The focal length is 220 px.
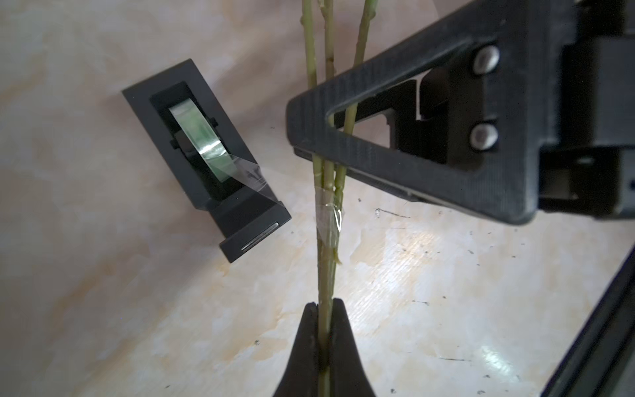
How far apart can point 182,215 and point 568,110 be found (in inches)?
8.56

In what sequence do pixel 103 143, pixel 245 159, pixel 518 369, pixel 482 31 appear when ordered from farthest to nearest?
pixel 518 369
pixel 103 143
pixel 245 159
pixel 482 31

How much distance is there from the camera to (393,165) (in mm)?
74

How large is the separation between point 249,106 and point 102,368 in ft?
0.702

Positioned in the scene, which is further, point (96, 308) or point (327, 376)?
point (96, 308)

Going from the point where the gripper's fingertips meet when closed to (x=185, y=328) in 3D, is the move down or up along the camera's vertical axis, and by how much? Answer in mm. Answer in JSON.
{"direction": "down", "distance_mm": 48}

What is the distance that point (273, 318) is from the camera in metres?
0.182

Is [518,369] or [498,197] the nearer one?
[498,197]

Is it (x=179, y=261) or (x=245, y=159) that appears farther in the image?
(x=179, y=261)

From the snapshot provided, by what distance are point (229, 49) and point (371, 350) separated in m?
0.279

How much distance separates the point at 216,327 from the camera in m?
0.174

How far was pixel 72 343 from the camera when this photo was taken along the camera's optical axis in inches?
6.16

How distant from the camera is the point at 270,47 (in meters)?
0.206

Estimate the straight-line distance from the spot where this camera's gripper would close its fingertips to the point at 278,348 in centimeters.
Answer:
11.5

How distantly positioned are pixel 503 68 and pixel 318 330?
3.76 inches

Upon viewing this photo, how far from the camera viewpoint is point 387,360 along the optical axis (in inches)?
7.66

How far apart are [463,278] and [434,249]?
4.0cm

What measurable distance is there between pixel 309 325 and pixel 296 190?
0.128 meters

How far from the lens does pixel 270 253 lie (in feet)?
0.613

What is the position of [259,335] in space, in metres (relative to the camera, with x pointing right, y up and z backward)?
(-0.048, -0.109, -0.179)

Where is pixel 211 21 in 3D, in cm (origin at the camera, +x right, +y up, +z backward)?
(-9.7, 14.3, -19.9)

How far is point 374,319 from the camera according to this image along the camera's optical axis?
0.645 ft

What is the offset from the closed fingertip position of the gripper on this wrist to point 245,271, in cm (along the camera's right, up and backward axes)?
(-6.1, -1.1, -8.7)

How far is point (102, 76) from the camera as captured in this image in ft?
0.584

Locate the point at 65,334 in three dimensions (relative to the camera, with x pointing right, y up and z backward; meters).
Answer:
(-0.179, -0.095, -0.156)

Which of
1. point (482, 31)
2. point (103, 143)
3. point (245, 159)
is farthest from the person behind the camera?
point (103, 143)

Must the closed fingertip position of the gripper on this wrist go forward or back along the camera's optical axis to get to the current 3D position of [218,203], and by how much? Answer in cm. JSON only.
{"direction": "forward", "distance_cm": 4.7}
